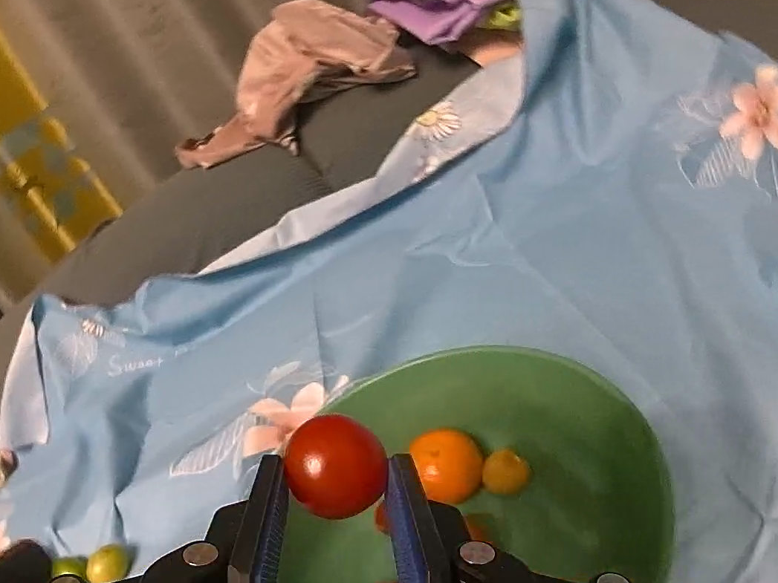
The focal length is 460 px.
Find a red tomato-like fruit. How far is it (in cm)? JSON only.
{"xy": [336, 465], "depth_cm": 11.1}
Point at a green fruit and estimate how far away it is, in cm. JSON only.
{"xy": [108, 562], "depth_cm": 33.7}
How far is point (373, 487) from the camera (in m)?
0.113
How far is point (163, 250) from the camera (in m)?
0.614
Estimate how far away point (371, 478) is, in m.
0.113
